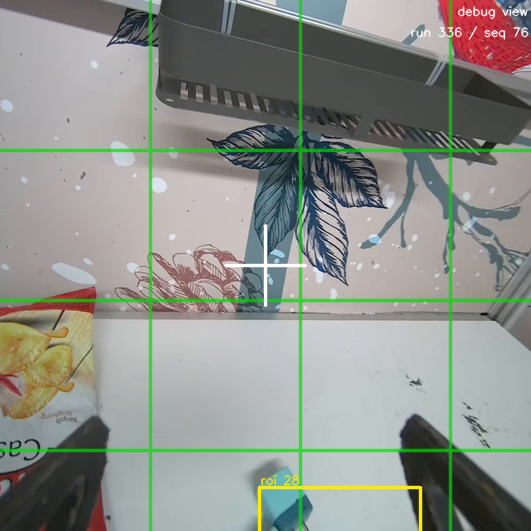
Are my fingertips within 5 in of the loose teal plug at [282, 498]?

no

